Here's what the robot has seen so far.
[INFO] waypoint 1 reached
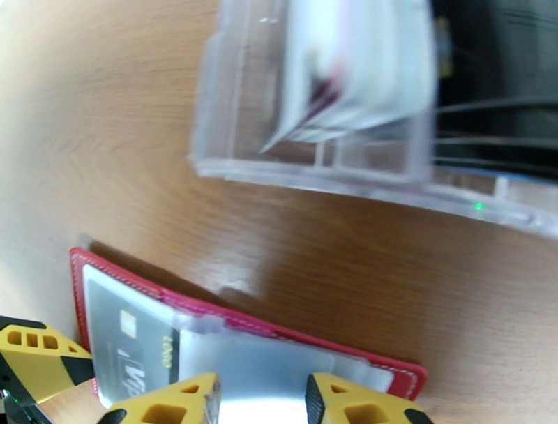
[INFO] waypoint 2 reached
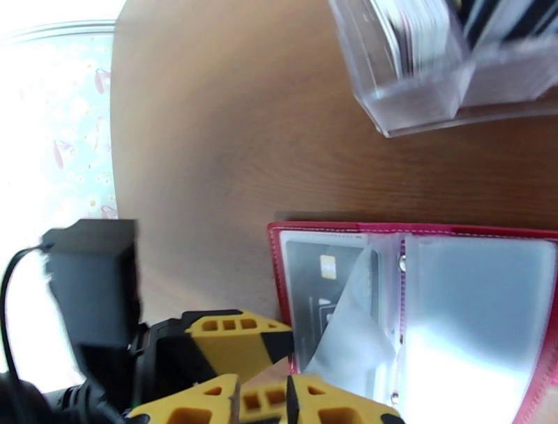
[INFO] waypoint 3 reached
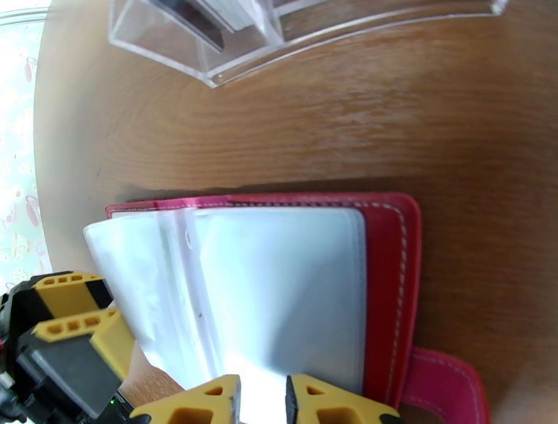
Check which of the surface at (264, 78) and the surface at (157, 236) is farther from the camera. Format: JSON {"estimate": "surface at (157, 236)"}
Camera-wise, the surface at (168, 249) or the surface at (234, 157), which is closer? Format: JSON {"estimate": "surface at (234, 157)"}
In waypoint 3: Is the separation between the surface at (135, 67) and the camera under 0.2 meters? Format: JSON {"estimate": true}
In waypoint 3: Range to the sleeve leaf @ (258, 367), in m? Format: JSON {"estimate_m": 0.105}
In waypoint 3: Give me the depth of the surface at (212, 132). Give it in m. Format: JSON {"estimate_m": 0.096}
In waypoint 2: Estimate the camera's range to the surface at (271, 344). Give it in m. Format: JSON {"estimate_m": 0.163}
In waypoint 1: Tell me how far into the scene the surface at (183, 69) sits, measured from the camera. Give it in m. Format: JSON {"estimate_m": 0.090}
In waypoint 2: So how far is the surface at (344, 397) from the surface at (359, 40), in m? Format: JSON {"estimate_m": 0.137}
